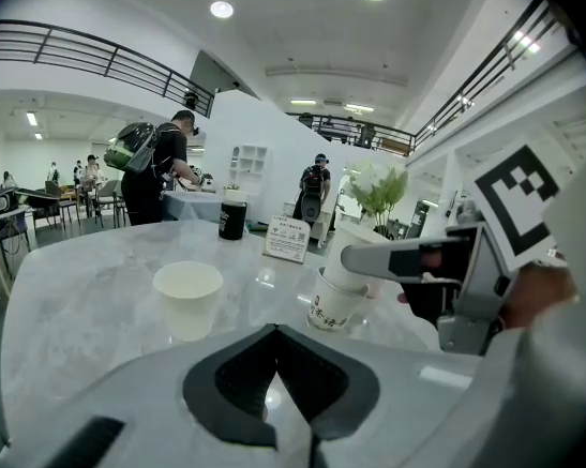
- depth from camera for the surface at (313, 103)
Round it.
- 17 feet
- From the camera, how far is the surface at (189, 106)? Round it.
- 10 feet
- So how far is the plain white paper cup at pixel (188, 298) from the surface at (410, 209)? Round it.
- 19 feet
- what's the real distance the printed cup at pixel (333, 302) to the surface at (273, 164)
Round it.
- 12 feet
- Would you say the plain white paper cup at pixel (188, 298) or the printed cup at pixel (333, 302) is farther from the camera?
- the printed cup
